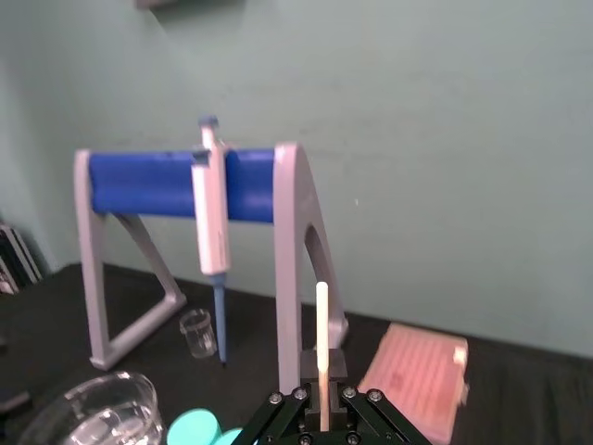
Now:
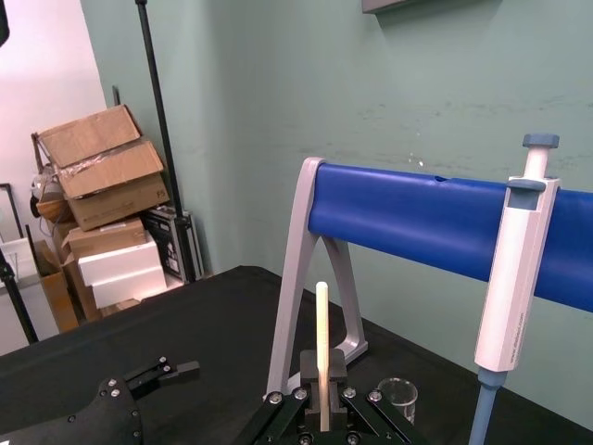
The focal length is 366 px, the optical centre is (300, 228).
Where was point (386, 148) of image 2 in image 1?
[191, 132]
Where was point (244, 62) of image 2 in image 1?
[32, 57]
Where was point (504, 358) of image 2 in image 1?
[215, 263]
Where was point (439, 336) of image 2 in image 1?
[269, 283]
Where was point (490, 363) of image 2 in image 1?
[207, 269]
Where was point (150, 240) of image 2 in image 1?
out of view
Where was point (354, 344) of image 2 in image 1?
[173, 300]
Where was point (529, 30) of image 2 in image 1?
[269, 27]
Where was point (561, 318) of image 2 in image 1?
[341, 244]
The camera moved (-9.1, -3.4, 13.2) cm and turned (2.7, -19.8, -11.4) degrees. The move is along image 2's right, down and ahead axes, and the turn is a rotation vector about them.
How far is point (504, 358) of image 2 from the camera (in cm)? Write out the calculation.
In image 1: (215, 263)
Lens distortion: small
Without the rotation = (215, 263) rotated by (-2.7, 19.8, 11.4) degrees = (335, 275)
Parallax in x = 335 − 504 = -169 px
Pixels from centre = 335 − 300 = 35 px
Depth = (focal length × move right − pixels from centre × move ahead) / parallax = (366 × (-9.1) − 35 × 13.2) / (-169) = (-3330.6 − 462) / (-169) = -3792.6 / (-169) = 22.4 cm
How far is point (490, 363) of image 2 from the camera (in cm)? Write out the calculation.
In image 1: (207, 269)
Lens distortion: small
Without the rotation = (207, 269) rotated by (-2.7, 19.8, 11.4) degrees = (327, 279)
Parallax in x = 327 − 490 = -163 px
Pixels from centre = 327 − 300 = 27 px
Depth = (focal length × move right − pixels from centre × move ahead) / parallax = (366 × (-9.1) − 27 × 13.2) / (-163) = (-3330.6 − 356.4) / (-163) = -3687 / (-163) = 22.6 cm
